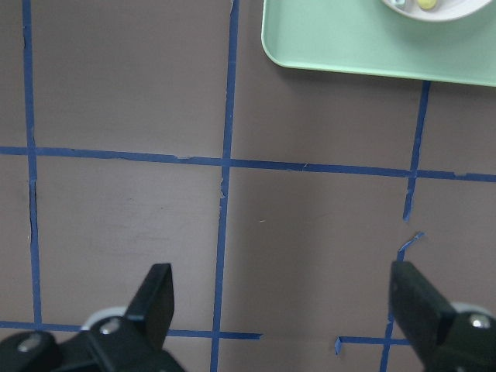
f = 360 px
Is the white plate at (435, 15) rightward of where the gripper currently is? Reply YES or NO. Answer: YES
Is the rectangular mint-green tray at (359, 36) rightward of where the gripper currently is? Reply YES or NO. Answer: YES
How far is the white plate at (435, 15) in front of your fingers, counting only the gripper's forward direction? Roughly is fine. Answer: 30 cm
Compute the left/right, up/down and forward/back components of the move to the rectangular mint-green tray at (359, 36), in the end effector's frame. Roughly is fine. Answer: right 11 cm / up 15 cm / forward 31 cm
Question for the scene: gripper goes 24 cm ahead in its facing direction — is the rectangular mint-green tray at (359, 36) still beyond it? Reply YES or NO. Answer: YES
